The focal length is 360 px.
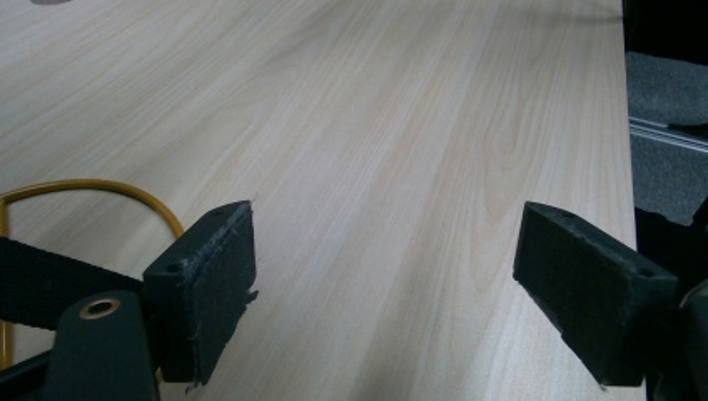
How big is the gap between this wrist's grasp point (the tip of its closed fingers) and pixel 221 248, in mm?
52

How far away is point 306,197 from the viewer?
202 mm

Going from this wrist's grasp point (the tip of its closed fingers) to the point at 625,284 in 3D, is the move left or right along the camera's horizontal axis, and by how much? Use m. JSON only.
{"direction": "right", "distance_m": 0.039}

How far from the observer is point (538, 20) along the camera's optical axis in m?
0.325

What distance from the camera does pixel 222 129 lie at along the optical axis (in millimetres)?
236

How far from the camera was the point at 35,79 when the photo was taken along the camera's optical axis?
269 mm

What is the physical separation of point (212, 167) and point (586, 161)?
22.5 cm

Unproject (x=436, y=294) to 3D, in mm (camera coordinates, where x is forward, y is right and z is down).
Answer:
(167, 38, 43)

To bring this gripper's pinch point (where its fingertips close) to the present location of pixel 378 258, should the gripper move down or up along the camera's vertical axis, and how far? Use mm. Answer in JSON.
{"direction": "down", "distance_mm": 21}

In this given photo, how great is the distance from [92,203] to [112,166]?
0.028 metres

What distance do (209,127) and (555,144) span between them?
222 mm

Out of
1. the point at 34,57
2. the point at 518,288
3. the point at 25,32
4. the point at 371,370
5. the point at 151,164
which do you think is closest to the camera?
the point at 371,370

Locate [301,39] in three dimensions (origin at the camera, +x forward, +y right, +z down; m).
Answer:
(0.304, -0.044, -0.136)

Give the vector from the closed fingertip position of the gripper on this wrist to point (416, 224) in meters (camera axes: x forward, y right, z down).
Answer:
(0.077, 0.023, 0.005)

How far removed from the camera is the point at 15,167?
0.215 m

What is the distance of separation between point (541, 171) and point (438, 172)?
0.062 meters

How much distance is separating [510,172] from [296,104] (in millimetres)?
146

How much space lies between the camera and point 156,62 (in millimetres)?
282

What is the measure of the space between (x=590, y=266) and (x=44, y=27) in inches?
17.06

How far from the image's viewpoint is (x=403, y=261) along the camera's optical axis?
0.583ft

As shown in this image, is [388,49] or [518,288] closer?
[518,288]

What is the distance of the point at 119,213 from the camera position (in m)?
0.195

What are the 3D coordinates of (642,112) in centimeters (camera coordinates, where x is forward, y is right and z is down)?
(129.4, 103.6, -31.7)

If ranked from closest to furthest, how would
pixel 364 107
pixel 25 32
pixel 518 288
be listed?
pixel 518 288, pixel 364 107, pixel 25 32

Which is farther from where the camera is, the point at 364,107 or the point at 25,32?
the point at 25,32

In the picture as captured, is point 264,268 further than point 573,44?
No

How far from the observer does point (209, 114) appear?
24.5 cm
